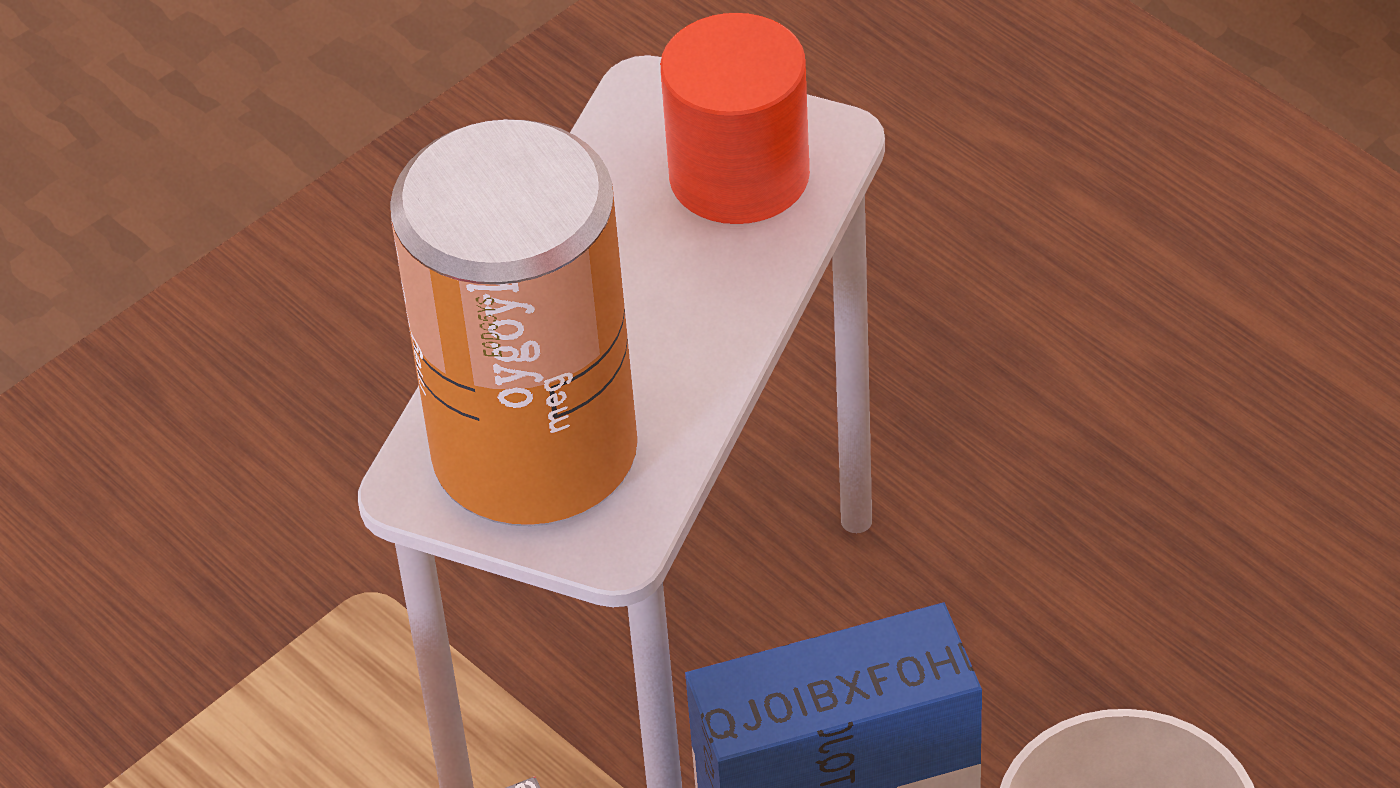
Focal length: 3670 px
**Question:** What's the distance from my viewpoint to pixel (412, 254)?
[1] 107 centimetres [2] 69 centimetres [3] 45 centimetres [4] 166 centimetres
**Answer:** [1]

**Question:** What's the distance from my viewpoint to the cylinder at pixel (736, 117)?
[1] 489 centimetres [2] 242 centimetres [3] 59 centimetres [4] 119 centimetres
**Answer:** [4]

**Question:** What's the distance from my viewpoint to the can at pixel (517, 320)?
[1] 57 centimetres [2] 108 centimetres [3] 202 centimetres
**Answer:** [2]

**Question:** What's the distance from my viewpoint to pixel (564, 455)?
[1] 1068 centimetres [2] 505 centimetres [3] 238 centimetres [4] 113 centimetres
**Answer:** [4]

